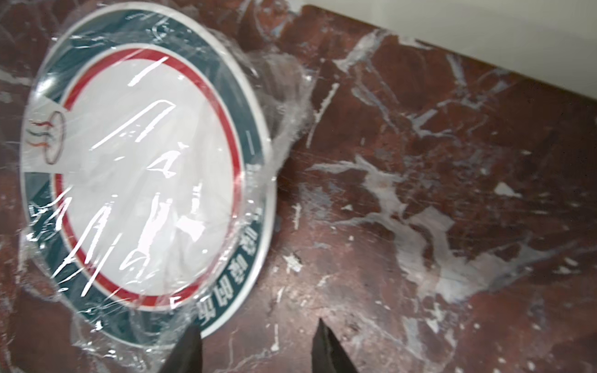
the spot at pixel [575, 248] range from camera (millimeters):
134
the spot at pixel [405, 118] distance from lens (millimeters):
142
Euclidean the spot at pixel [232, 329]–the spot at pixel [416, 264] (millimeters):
105
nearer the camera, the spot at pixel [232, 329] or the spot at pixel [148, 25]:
spot at pixel [148, 25]
